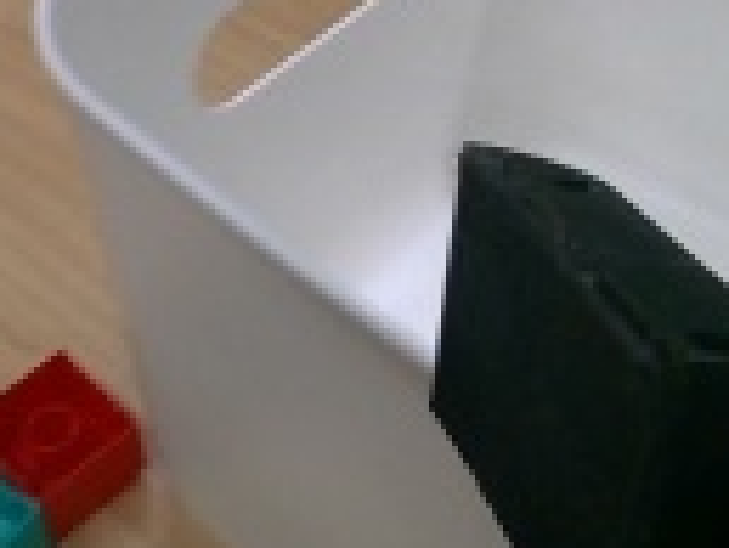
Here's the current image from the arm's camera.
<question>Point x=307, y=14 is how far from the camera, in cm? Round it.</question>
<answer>42</answer>
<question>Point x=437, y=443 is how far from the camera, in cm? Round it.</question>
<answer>16</answer>
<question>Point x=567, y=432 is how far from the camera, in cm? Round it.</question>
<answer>9</answer>
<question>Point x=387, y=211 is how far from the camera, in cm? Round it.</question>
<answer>34</answer>
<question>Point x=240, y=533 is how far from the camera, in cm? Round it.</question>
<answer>27</answer>
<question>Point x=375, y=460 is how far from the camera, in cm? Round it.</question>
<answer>18</answer>
